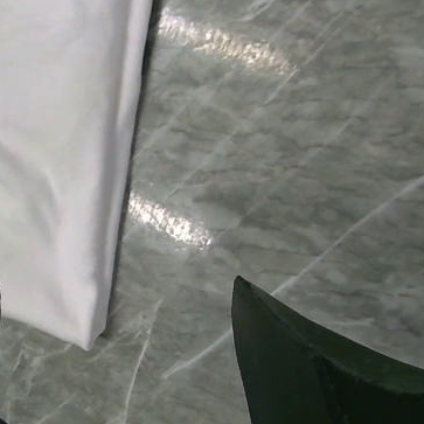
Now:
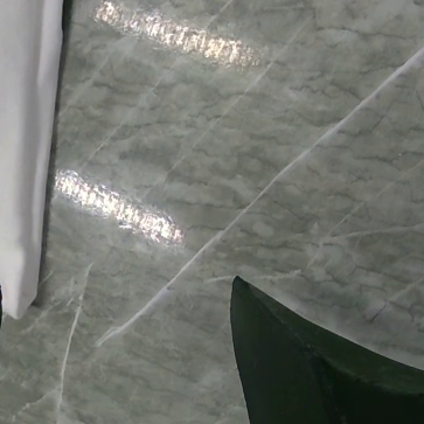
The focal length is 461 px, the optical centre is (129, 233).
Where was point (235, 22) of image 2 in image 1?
[316, 77]
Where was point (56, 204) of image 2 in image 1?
[128, 242]
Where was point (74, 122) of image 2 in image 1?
[148, 164]
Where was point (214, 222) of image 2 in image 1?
[287, 267]
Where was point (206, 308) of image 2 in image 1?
hidden
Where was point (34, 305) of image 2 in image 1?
[102, 336]
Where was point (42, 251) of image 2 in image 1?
[112, 286]
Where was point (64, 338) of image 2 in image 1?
[130, 368]
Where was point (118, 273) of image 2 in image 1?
[187, 311]
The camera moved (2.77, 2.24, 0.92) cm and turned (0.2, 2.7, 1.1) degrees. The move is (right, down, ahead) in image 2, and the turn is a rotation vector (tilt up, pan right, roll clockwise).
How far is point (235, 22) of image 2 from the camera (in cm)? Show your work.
Match in image 1: (316, 77)
Lens distortion: small
With the camera's turn undone = (316, 77) rotated by (-0.2, -2.7, -1.1) degrees = (288, 78)
Disparity in y = 78 - 22 = 56 px
Pixels from centre = 78 - 233 = -155 px
Depth = (focal length * move down - pixels from centre * move ahead) / disparity = (461 * 2.24 - (-155) * 0.92) / 56 = (1032.64 - (-142.6)) / 56 = 1175.24 / 56 = 21.0 cm
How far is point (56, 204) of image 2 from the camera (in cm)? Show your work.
Match in image 1: (128, 242)
Lens distortion: small
With the camera's turn undone = (128, 242) rotated by (-0.2, -2.7, -1.1) degrees = (106, 244)
Disparity in x = 106 - 56 = 50 px
Pixels from centre = 106 - 129 = -23 px
Depth = (focal length * move right - pixels from centre * move ahead) / disparity = (461 * 2.77 - (-23) * 0.92) / 50 = (1276.97 - (-21.16)) / 50 = 1298.13 / 50 = 26.0 cm
